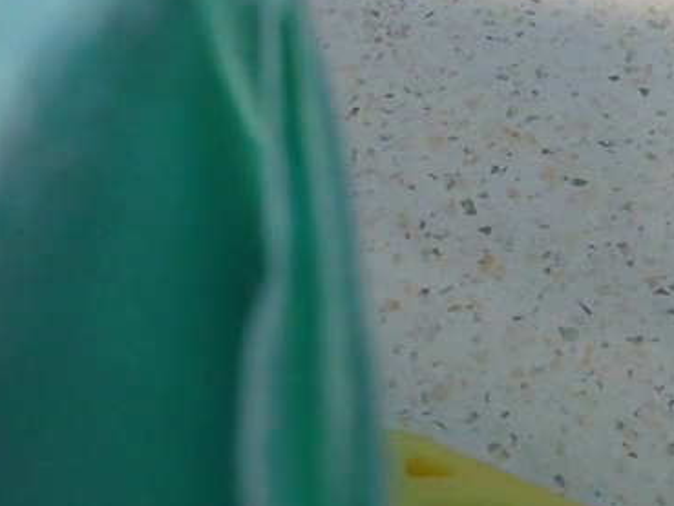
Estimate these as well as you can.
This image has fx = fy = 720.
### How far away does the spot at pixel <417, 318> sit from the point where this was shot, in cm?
Approximately 17.9 centimetres

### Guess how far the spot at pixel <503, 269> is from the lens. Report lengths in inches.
Approximately 7.0 inches

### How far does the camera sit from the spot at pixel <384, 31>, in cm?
Approximately 21.1 centimetres

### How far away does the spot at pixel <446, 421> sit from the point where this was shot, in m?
Approximately 0.169 metres

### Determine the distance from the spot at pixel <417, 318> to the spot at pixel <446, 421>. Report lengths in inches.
Approximately 1.0 inches

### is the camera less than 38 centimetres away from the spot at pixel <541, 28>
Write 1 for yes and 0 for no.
1

